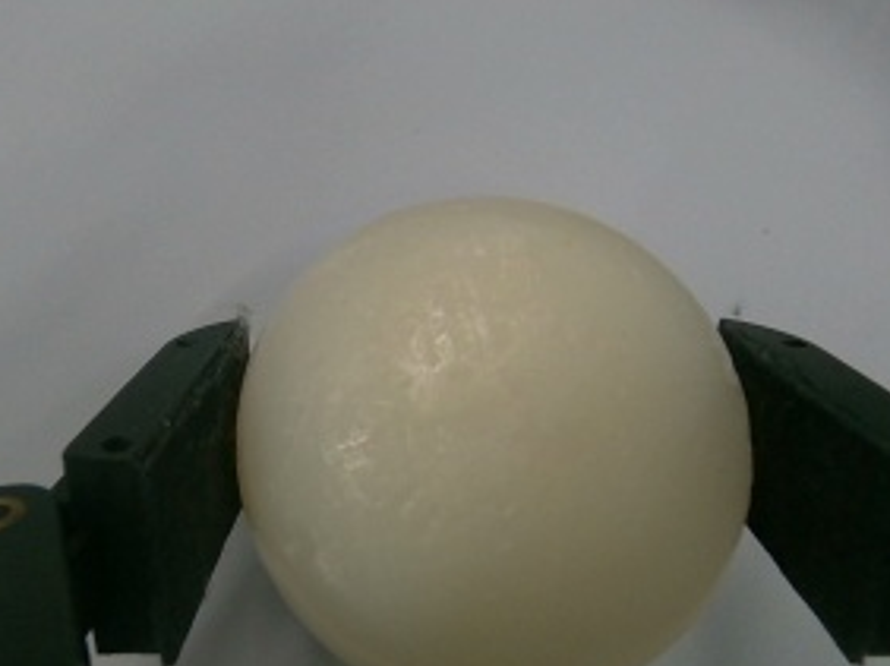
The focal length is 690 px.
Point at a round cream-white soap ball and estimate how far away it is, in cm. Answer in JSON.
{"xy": [497, 446], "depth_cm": 7.1}
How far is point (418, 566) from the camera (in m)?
0.07
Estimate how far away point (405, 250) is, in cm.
8.2
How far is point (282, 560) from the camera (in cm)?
7.4
